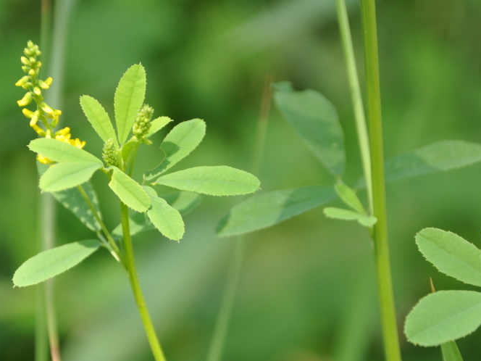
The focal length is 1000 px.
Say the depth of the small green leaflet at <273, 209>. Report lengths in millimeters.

217 mm

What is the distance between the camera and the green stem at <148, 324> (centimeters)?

18.0 cm

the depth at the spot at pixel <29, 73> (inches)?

6.9 in

